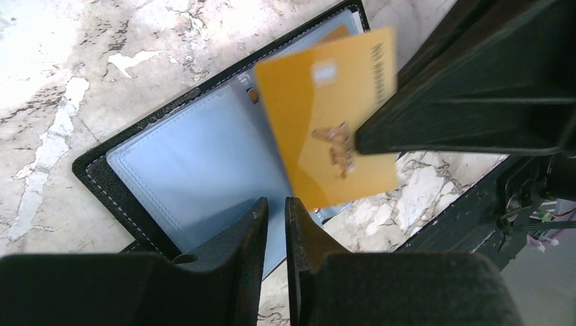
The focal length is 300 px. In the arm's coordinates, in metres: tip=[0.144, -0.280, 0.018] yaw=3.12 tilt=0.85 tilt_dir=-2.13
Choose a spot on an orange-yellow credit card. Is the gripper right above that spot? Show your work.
Orange-yellow credit card: at (327, 115)
Where the gripper would land: (273, 201)
Gap right in the picture ≈ 0.012 m
Gap up in the picture ≈ 0.044 m
Picture right, in the arm's axes = (cos(yaw), sin(yaw)) = (cos(3.12), sin(3.12)) = (-1.000, 0.022)
Picture up, in the arm's axes = (-sin(yaw), cos(yaw)) = (-0.022, -1.000)
Move = gap right * picture right + gap up * picture up = 0.012 * (-1.000, 0.022) + 0.044 * (-0.022, -1.000) = (-0.013, -0.044) m
Goal = tip + move = (0.144, -0.280) + (-0.013, -0.044) = (0.131, -0.324) m
Length of the move = sqrt((-0.013)^2 + (-0.044)^2) = 0.046 m
Lined up (within 0.02 m)? 0.046 >= 0.02, so no
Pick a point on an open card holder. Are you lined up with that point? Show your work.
Open card holder: at (191, 155)
Where the gripper would land: (273, 201)
Gap right in the picture ≈ -0.041 m
Gap up in the picture ≈ 0.026 m
Picture right, in the arm's axes = (cos(yaw), sin(yaw)) = (cos(3.12), sin(3.12)) = (-1.000, 0.022)
Picture up, in the arm's axes = (-sin(yaw), cos(yaw)) = (-0.022, -1.000)
Move = gap right * picture right + gap up * picture up = -0.041 * (-1.000, 0.022) + 0.026 * (-0.022, -1.000) = (0.040, -0.027) m
Goal = tip + move = (0.144, -0.280) + (0.040, -0.027) = (0.184, -0.307) m
Length of the move = sqrt(0.040^2 + (-0.027)^2) = 0.048 m
Lined up (within 0.02 m)? 0.048 >= 0.02, so no
